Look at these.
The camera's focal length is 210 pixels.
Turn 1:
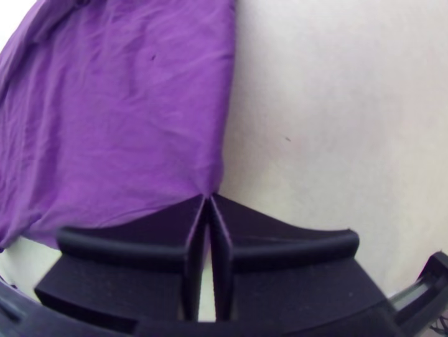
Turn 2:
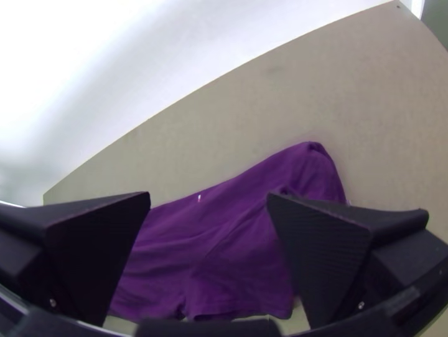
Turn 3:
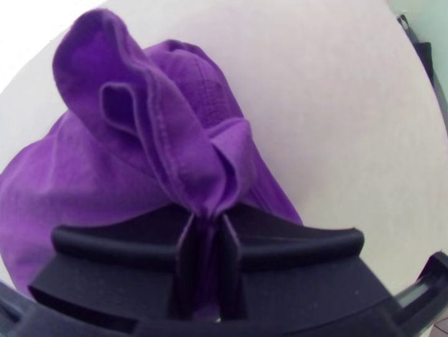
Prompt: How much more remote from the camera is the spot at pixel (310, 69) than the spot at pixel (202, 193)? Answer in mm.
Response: Approx. 55 mm.

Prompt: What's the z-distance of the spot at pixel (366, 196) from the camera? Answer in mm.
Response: Approx. 135 mm.

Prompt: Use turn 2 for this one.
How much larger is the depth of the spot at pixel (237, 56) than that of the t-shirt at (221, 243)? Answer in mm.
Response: Approx. 135 mm.

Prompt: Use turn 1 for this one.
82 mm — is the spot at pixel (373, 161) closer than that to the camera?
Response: Nope.

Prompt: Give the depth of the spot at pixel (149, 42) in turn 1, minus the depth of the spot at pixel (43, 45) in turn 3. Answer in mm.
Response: -22 mm.

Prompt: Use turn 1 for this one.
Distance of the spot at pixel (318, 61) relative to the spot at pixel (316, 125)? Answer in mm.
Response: Approx. 45 mm.

